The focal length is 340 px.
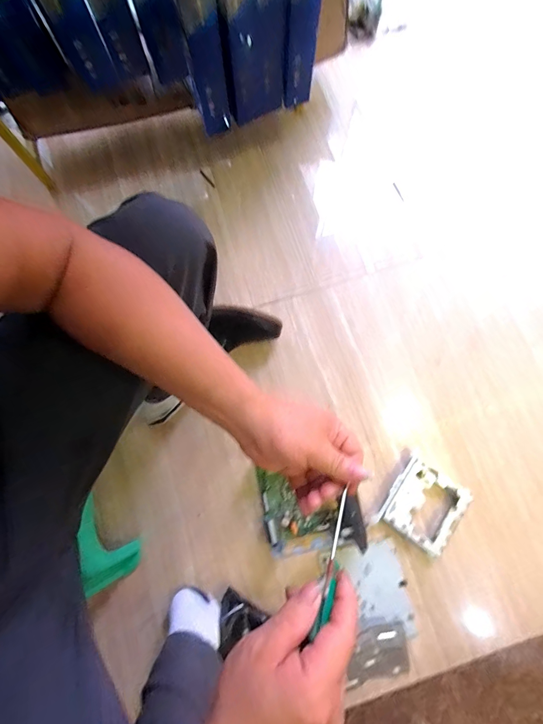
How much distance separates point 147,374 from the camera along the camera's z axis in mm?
325

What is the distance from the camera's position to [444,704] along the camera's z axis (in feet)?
2.10

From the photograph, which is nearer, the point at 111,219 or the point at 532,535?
the point at 111,219

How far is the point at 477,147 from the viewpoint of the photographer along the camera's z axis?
0.98 meters

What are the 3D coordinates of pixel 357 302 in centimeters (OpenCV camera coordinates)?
(20.4, -14.1, 81.1)

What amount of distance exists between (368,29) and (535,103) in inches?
21.09

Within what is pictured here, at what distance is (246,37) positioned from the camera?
2.126 ft

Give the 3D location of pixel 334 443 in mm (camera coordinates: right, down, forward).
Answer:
(60, 78, 330)

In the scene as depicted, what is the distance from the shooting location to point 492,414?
739 millimetres

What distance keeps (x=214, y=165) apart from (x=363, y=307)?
22.31 inches

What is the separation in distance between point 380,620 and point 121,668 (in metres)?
0.50

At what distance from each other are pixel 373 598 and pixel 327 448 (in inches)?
21.83

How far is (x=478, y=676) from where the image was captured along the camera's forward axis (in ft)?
2.14

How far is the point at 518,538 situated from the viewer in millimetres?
708

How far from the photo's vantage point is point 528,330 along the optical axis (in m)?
0.78

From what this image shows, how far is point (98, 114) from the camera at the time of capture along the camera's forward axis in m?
0.75

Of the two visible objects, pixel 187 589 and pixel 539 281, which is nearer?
pixel 187 589

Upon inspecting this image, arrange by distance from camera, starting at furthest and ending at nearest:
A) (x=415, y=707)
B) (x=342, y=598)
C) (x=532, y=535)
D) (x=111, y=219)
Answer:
(x=532, y=535) > (x=415, y=707) > (x=111, y=219) > (x=342, y=598)

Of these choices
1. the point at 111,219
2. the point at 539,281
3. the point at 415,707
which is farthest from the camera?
the point at 539,281

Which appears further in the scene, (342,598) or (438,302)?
(438,302)

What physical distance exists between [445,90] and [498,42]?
0.757 feet

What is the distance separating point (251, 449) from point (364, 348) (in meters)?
0.54

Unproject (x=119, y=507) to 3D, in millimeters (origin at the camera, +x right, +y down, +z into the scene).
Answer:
(-317, 305, 719)
